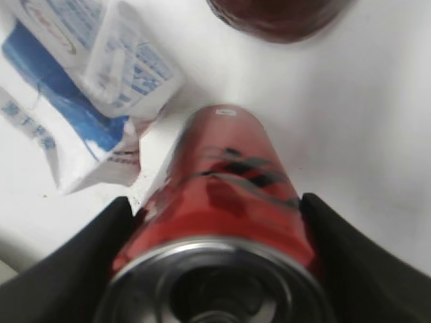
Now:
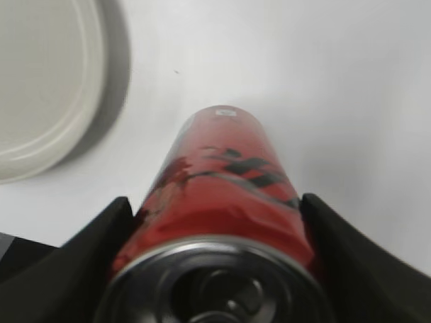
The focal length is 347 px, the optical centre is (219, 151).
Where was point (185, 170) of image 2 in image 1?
moved
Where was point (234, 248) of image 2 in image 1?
moved
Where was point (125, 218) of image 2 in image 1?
on the gripper
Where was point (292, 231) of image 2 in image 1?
on the gripper
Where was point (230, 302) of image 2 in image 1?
moved
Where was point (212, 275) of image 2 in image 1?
moved
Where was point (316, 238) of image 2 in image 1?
on the gripper
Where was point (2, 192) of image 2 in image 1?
out of view
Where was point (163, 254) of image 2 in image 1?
moved
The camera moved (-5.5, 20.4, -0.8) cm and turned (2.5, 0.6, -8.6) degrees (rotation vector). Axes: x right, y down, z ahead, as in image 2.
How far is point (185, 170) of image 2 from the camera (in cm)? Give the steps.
Same point in image 1: it moved, so can't triangulate
Estimated depth ≈ 10.5 cm
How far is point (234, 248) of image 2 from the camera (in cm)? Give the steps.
Same point in image 1: it moved, so can't triangulate
Estimated depth ≈ 7.2 cm
